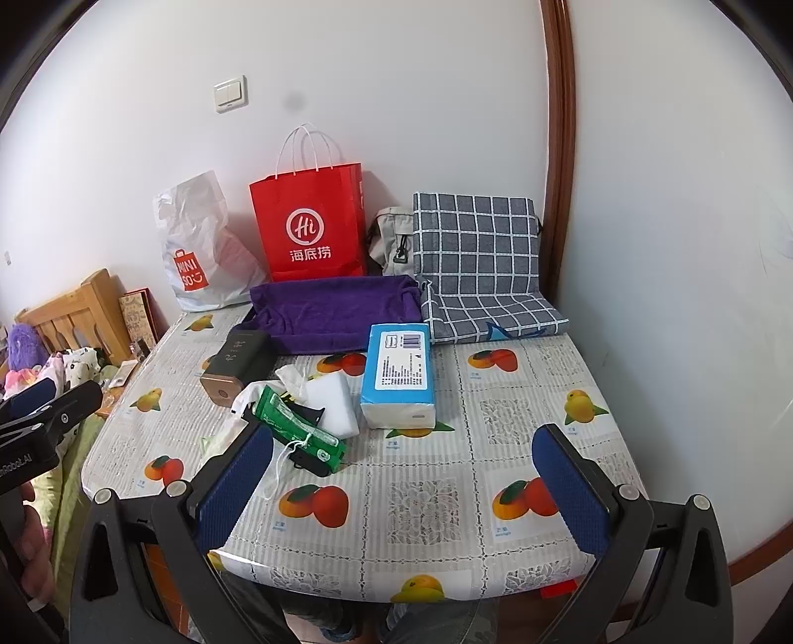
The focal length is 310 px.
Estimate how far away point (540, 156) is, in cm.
62.2
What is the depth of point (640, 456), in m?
0.42
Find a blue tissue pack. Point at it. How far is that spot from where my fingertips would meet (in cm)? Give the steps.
Where the fingertips would meet: at (405, 420), depth ~ 12.9 cm
Blue tissue pack: at (398, 374), depth ~ 38.5 cm
Forward = object depth - fingertip depth = 38.5 - 12.9 = 25.6 cm
Right of the fingertips ~ -0.6 cm
Down from the fingertips ~ 1.2 cm
Distance = sqrt(forward**2 + right**2 + down**2) = sqrt(25.6**2 + (-0.6)**2 + 1.2**2) = 25.6 cm
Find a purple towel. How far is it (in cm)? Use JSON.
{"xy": [337, 310], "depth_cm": 60.9}
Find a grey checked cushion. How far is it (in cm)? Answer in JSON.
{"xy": [480, 258], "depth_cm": 59.0}
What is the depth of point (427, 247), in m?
0.57
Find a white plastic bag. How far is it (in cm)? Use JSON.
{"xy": [201, 253], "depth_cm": 52.8}
